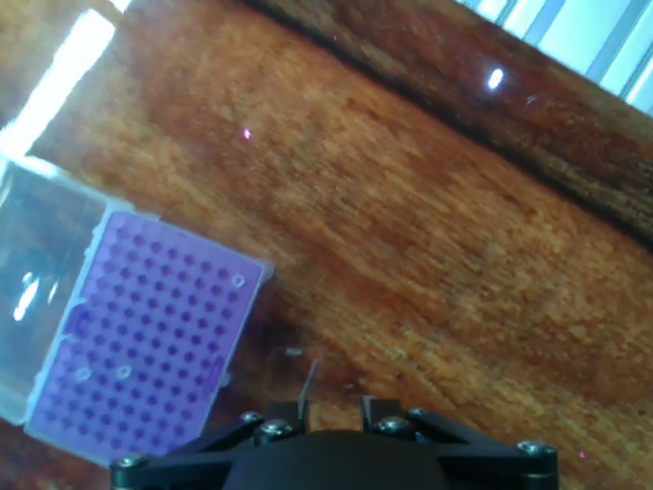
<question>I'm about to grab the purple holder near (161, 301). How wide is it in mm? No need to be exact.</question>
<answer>81</answer>
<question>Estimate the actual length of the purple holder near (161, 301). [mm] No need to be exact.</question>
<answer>121</answer>
